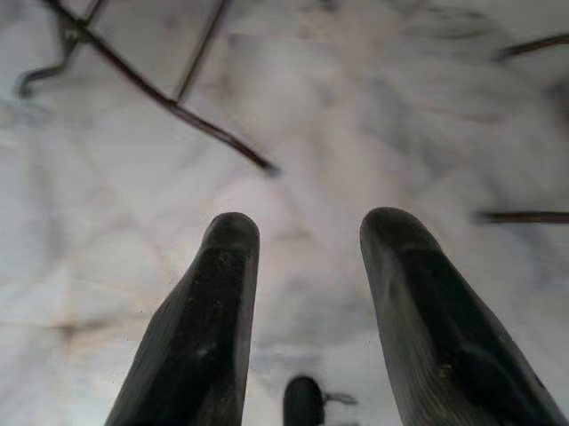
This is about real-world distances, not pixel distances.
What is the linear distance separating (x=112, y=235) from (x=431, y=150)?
0.72 m

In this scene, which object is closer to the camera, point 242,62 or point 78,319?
point 78,319

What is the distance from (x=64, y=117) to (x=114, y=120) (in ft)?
0.40

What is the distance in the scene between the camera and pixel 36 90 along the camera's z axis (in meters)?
0.86

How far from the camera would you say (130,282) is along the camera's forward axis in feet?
2.34

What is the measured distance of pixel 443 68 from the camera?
2.784 ft

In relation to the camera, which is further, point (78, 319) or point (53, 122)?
point (53, 122)

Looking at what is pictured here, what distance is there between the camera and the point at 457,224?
78.8cm

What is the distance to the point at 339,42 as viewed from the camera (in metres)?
0.87

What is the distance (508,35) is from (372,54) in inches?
13.17

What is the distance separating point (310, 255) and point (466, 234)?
353 millimetres

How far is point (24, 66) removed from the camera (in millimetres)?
875

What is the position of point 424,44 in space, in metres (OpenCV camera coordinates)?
(0.328, -0.407, 0.864)

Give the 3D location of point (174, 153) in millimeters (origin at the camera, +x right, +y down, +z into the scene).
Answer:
(-253, -133, 806)

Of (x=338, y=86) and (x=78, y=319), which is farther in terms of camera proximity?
(x=338, y=86)

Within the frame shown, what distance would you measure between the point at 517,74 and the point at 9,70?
1.22 meters

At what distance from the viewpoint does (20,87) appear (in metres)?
0.82

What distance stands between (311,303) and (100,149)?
58.4 centimetres

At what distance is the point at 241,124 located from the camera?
81.8 centimetres

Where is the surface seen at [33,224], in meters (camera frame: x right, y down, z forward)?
(-0.554, 0.023, 0.781)

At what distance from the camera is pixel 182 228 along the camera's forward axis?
0.75 meters
